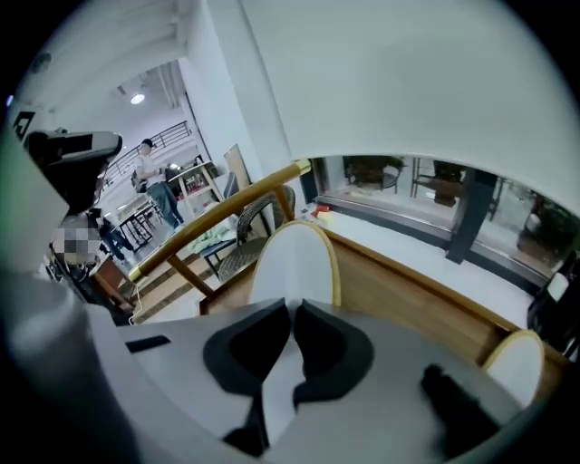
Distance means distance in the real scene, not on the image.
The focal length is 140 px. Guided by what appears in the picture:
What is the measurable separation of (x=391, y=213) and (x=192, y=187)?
92.59 inches

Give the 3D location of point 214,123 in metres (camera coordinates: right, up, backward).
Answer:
(-0.798, 1.098, -1.067)

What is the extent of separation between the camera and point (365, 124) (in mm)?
368

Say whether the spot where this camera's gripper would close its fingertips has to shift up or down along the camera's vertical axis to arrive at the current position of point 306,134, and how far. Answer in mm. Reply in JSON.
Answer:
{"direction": "up", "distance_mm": 541}

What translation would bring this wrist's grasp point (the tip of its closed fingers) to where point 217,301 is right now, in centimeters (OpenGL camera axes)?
(-13.9, -8.4, -12.5)

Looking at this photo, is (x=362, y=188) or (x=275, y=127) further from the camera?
(x=362, y=188)

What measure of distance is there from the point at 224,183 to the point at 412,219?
2.002m

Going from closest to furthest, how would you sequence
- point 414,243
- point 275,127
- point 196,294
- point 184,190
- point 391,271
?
point 391,271 < point 414,243 < point 275,127 < point 196,294 < point 184,190

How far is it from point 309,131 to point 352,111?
9.82 inches

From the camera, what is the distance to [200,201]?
179.5cm

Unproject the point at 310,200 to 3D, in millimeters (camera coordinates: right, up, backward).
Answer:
(135, 232, -1018)

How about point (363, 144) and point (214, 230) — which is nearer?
point (363, 144)

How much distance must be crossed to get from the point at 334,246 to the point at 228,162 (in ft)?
4.865

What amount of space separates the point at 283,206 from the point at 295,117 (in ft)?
2.021

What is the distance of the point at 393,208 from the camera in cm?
65.5

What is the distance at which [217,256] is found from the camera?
140.3cm

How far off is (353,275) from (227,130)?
124.7cm

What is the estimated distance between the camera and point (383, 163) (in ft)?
2.455

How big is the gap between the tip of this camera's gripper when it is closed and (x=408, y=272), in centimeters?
17.0

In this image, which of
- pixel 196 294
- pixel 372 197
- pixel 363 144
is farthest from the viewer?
pixel 196 294

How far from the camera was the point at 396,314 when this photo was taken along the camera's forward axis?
127 mm

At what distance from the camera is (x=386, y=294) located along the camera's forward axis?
149 mm

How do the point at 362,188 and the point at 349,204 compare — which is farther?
the point at 362,188

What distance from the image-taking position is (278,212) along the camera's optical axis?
2.519 feet

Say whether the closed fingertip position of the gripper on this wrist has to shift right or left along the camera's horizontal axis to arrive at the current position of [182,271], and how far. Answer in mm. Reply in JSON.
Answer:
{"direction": "left", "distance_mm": 194}

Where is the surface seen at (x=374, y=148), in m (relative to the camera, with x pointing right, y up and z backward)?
(0.288, 0.292, -0.395)

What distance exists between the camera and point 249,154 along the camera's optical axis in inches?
30.69
